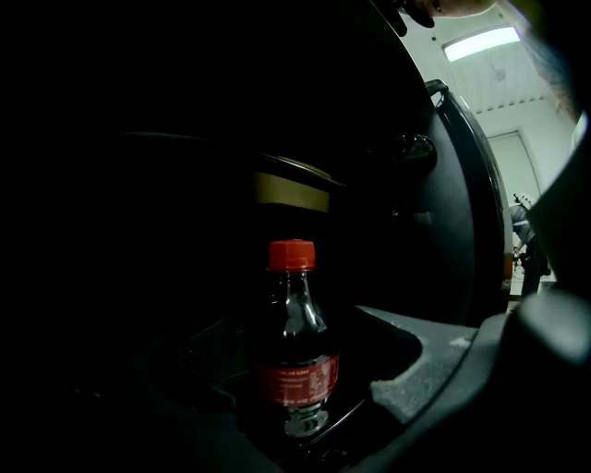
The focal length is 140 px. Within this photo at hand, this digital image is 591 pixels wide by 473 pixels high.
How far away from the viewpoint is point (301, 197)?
15.4cm

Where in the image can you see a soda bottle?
[294,356]

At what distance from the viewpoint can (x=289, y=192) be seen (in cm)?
14.9

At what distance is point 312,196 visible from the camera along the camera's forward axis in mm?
161
